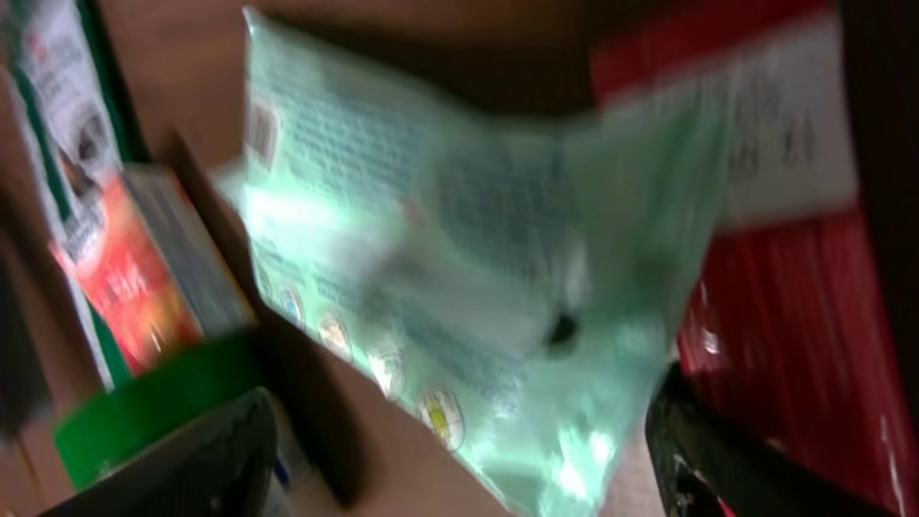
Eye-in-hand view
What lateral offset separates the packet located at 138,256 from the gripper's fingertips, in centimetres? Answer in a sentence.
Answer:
The TCP must translate sideways to align with the packet located at 138,256, by 11.4 centimetres left.
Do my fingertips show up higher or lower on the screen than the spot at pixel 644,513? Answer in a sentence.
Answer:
In the photo, the fingertips appear higher than the spot at pixel 644,513.
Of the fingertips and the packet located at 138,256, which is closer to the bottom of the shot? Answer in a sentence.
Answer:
The fingertips are closer to the bottom edge than the packet located at 138,256.
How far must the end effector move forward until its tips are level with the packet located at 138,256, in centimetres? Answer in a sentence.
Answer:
The remaining forward travel before the fingers are even with the packet located at 138,256 is 7.8 centimetres.
